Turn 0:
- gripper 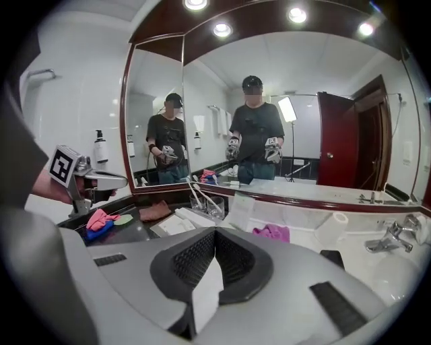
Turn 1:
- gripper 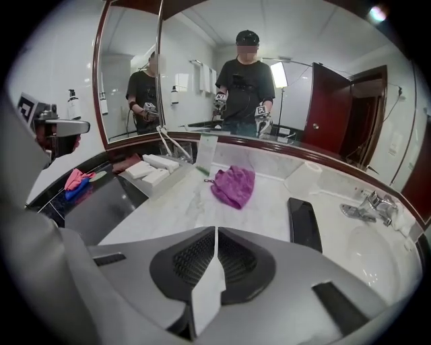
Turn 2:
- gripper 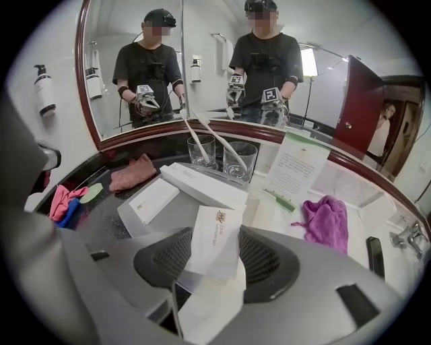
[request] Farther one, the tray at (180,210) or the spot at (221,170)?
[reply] The spot at (221,170).
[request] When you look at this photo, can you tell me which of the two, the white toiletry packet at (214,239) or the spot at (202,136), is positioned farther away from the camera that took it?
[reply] The spot at (202,136).
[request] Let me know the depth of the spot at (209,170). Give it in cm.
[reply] Around 23 centimeters.
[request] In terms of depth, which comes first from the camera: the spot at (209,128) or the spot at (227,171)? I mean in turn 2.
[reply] The spot at (209,128).
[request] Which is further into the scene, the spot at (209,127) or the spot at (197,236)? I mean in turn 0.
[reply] The spot at (209,127).
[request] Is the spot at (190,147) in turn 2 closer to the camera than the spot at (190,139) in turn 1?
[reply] Yes.
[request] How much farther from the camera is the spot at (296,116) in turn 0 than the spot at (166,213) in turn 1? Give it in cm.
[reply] 111 centimeters.
